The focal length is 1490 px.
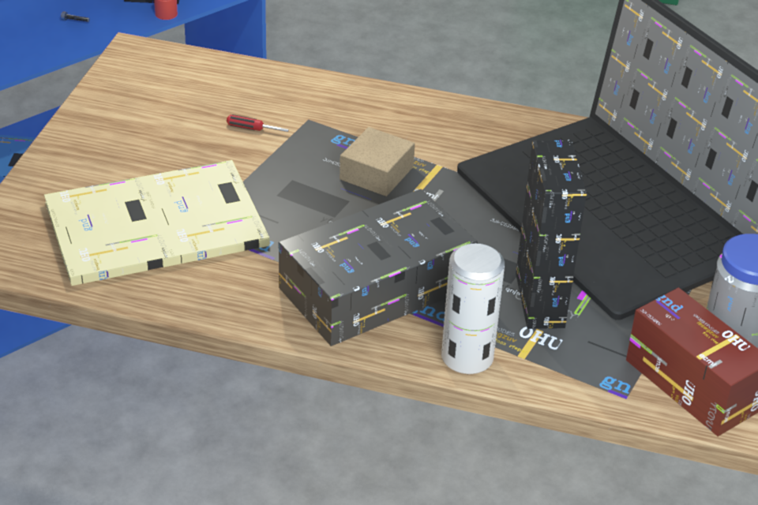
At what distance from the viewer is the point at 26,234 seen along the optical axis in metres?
1.649

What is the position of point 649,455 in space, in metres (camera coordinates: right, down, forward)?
(0.468, 0.352, 2.588)

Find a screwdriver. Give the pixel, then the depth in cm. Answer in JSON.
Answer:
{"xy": [249, 123], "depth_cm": 180.8}

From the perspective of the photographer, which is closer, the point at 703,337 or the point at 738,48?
the point at 703,337

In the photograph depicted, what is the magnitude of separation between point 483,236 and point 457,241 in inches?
4.62

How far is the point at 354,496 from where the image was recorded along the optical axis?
2493mm

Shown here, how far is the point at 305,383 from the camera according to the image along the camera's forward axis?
2.692 meters

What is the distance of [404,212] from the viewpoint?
5.244 feet

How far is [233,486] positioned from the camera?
8.205 ft

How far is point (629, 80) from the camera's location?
176.5cm

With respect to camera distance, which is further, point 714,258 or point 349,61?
point 349,61

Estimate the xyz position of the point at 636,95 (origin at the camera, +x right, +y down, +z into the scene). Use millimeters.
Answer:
(303, -185, 1762)

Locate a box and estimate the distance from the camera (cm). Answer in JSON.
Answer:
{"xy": [549, 233], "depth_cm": 147.8}

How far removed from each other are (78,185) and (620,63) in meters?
0.651

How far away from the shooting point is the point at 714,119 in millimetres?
1661

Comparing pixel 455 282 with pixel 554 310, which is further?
pixel 554 310

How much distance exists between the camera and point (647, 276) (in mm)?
1614

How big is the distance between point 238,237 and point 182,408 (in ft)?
3.457

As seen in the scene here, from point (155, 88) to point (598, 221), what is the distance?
58.7cm
